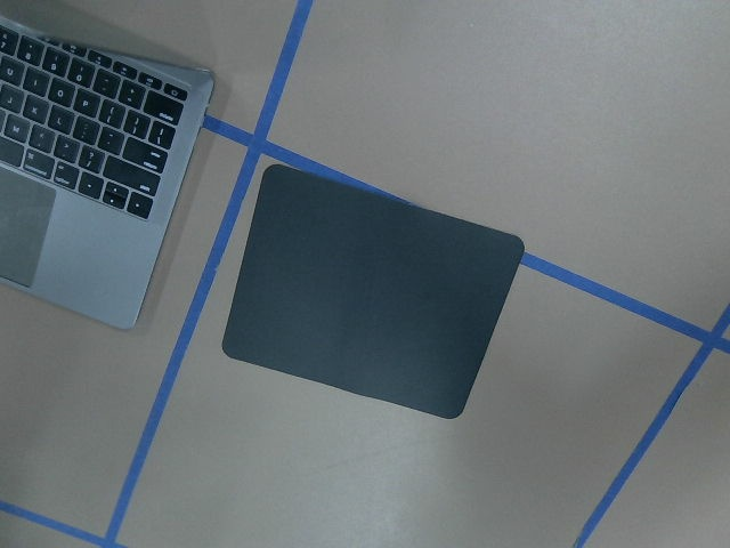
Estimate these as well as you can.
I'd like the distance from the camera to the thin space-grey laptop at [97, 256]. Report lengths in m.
approx. 0.413 meters
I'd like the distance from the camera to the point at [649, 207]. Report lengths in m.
approx. 0.400 meters
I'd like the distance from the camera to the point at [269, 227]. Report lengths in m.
approx. 0.411 meters
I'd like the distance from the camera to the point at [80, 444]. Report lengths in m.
approx. 0.465 meters
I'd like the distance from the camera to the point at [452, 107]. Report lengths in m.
approx. 0.386 meters
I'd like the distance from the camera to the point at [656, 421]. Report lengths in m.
approx. 0.446 meters
